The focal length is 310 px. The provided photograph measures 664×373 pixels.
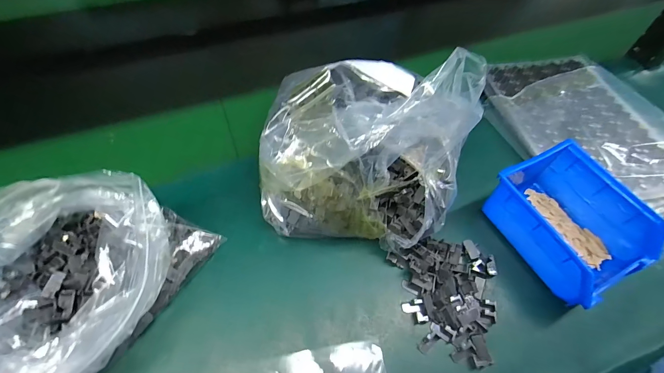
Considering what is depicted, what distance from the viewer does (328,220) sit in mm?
317

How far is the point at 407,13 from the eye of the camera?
0.664m

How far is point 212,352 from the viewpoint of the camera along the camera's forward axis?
0.295m

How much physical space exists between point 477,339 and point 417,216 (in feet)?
0.412

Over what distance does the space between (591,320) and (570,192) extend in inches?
5.39

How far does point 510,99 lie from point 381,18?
0.362 m

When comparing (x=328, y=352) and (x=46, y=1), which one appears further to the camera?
(x=46, y=1)

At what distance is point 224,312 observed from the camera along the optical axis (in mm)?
312

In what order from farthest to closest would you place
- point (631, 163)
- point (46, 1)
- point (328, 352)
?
point (46, 1)
point (631, 163)
point (328, 352)

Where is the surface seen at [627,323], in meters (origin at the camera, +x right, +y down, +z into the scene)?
(0.292, 0.136, 0.311)

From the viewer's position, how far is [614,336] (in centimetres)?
30.0

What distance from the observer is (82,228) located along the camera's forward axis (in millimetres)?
312

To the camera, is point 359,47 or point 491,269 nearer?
point 491,269

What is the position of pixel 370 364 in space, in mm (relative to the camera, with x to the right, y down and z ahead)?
(35, 162, 287)

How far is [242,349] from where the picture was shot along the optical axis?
29.6 cm

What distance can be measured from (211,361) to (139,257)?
0.117 metres

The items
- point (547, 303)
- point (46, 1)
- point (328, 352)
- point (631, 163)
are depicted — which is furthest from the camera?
point (46, 1)

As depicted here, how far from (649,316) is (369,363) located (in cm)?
28.9

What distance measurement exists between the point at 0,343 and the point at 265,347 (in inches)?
8.22

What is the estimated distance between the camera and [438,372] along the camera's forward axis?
287 mm

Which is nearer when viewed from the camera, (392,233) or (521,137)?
(392,233)

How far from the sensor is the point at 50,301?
266 millimetres

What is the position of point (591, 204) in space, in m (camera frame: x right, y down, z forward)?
(0.285, 0.020, 0.346)
